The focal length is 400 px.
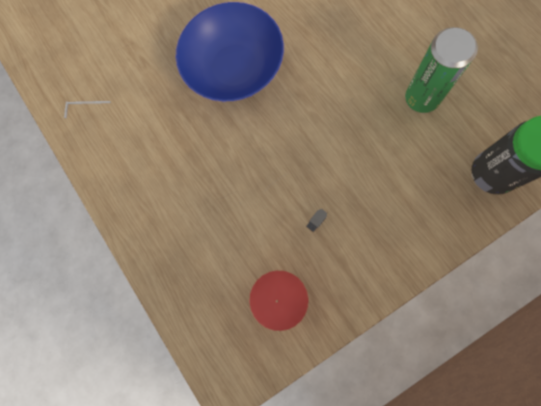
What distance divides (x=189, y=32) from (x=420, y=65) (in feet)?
1.139

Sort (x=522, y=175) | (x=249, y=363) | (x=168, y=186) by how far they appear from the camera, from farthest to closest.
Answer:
(x=168, y=186) > (x=249, y=363) > (x=522, y=175)

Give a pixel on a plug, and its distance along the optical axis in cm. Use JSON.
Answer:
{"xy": [316, 220], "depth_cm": 57.3}

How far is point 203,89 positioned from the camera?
0.615 meters

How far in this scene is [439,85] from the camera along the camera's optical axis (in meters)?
0.516

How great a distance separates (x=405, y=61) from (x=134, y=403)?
1.120 meters

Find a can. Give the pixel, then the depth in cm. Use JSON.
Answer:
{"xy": [441, 68], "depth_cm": 48.4}

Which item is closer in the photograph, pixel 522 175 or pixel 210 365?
pixel 522 175

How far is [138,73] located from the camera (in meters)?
0.655

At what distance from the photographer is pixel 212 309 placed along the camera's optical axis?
0.567m

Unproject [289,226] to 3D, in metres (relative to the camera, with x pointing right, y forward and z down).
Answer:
(0.028, 0.582, 0.034)

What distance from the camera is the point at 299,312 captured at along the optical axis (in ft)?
1.634

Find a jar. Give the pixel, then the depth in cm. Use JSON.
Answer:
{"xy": [524, 154], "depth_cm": 44.8}

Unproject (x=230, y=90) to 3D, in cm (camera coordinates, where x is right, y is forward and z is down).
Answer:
(-6.3, 63.0, -17.8)

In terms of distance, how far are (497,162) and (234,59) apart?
410 millimetres

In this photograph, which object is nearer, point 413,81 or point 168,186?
point 413,81

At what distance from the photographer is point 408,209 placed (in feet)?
1.880

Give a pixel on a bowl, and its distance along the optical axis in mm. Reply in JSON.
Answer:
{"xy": [229, 51], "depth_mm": 645}

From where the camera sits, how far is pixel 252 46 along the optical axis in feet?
2.108

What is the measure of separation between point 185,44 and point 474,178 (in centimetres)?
47.4

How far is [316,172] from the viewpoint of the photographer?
1.954 feet
